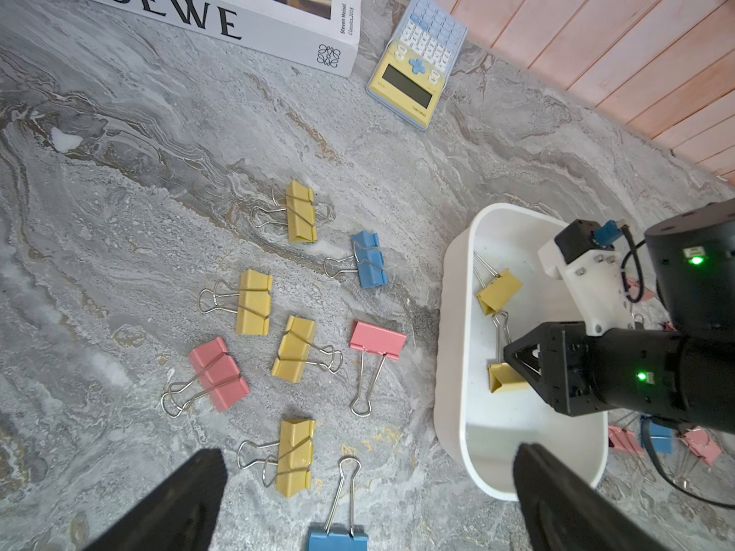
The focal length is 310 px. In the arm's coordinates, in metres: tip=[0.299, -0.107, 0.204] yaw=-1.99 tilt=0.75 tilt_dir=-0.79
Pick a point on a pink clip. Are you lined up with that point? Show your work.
Pink clip: at (372, 339)
Where the gripper would land, going straight down: (299, 392)
Offset right in the image ≈ 0.063 m
Offset up in the image ≈ 0.042 m
Image right, in the arm's axes = (cos(yaw), sin(yaw)) = (cos(-1.99), sin(-1.99)) = (-0.407, -0.913)
Image up, in the arm's axes = (-sin(yaw), cos(yaw)) = (0.913, -0.407)
Move = offset right × image right + offset up × image up = 0.063 × (-0.407, -0.913) + 0.042 × (0.913, -0.407) = (0.013, -0.075) m
New position = tip + move = (0.299, -0.107) + (0.013, -0.075) = (0.312, -0.182) m
Distance to move = √(0.013² + (-0.075)²) = 0.076 m
Lined up (within 0.02 m)? 0.076 ≥ 0.02, so no
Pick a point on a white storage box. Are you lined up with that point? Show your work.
White storage box: at (483, 421)
Where the gripper would land, going straight down: (299, 392)
Offset right in the image ≈ 0.186 m
Offset up in the image ≈ -0.034 m
Image right, in the arm's axes = (cos(yaw), sin(yaw)) = (cos(-1.99), sin(-1.99)) = (-0.407, -0.913)
Image up, in the arm's axes = (-sin(yaw), cos(yaw)) = (0.913, -0.407)
Move = offset right × image right + offset up × image up = 0.186 × (-0.407, -0.913) + (-0.034) × (0.913, -0.407) = (-0.107, -0.156) m
New position = tip + move = (0.299, -0.107) + (-0.107, -0.156) = (0.192, -0.263) m
Distance to move = √((-0.107)² + (-0.156)²) = 0.189 m
Lined up (within 0.02 m)? 0.189 ≥ 0.02, so no
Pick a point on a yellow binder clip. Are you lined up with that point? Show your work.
Yellow binder clip: at (494, 293)
Where the gripper would land, going straight down: (299, 392)
Offset right in the image ≈ 0.200 m
Offset up in the image ≈ 0.089 m
Image right, in the arm's axes = (cos(yaw), sin(yaw)) = (cos(-1.99), sin(-1.99)) = (-0.407, -0.913)
Image up, in the arm's axes = (-sin(yaw), cos(yaw)) = (0.913, -0.407)
Move = offset right × image right + offset up × image up = 0.200 × (-0.407, -0.913) + 0.089 × (0.913, -0.407) = (0.000, -0.219) m
New position = tip + move = (0.299, -0.107) + (0.000, -0.219) = (0.299, -0.326) m
Distance to move = √(0.000² + (-0.219)²) = 0.219 m
Lined up (within 0.02 m)? 0.219 ≥ 0.02, so no
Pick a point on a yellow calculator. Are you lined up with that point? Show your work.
Yellow calculator: at (418, 60)
Where the gripper would land, going straight down: (299, 392)
Offset right in the image ≈ 0.117 m
Offset up in the image ≈ 0.340 m
Image right, in the arm's axes = (cos(yaw), sin(yaw)) = (cos(-1.99), sin(-1.99)) = (-0.407, -0.913)
Image up, in the arm's axes = (-sin(yaw), cos(yaw)) = (0.913, -0.407)
Move = offset right × image right + offset up × image up = 0.117 × (-0.407, -0.913) + 0.340 × (0.913, -0.407) = (0.263, -0.245) m
New position = tip + move = (0.299, -0.107) + (0.263, -0.245) = (0.562, -0.352) m
Distance to move = √(0.263² + (-0.245)²) = 0.359 m
Lined up (within 0.02 m)? 0.359 ≥ 0.02, so no
